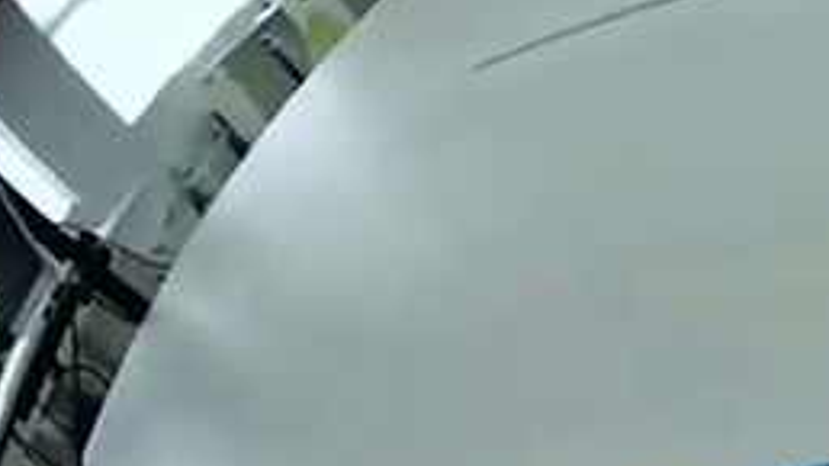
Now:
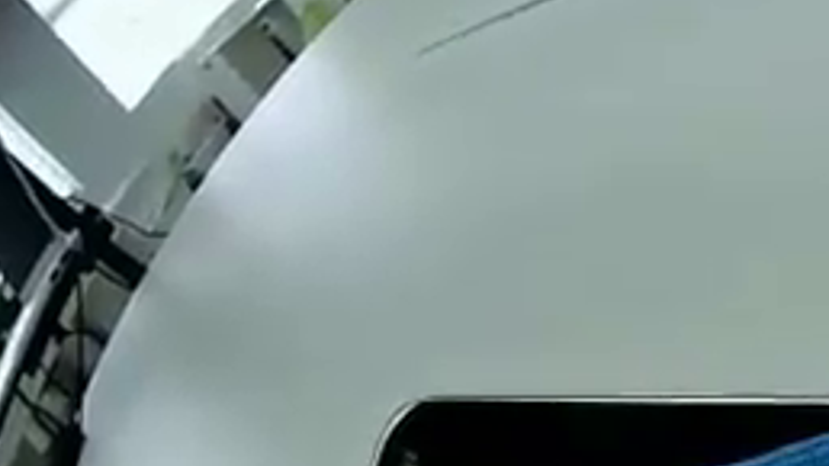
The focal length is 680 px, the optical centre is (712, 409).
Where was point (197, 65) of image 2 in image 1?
[198, 80]
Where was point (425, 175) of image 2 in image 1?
[547, 229]
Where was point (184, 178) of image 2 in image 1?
[187, 195]
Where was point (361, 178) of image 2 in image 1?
[438, 223]
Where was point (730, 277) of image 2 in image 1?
out of view
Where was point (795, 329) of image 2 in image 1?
out of view
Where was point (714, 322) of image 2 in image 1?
out of view
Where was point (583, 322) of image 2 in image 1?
out of view
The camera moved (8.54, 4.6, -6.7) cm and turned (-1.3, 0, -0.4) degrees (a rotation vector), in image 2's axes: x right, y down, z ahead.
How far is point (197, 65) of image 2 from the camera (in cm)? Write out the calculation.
In image 1: (198, 80)
Lens distortion: too large to triangulate
Depth by eye ≈ 348.1 cm
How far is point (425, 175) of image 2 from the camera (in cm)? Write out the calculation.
In image 1: (547, 229)
Lens distortion: too large to triangulate
Depth by eye ≈ 31.3 cm
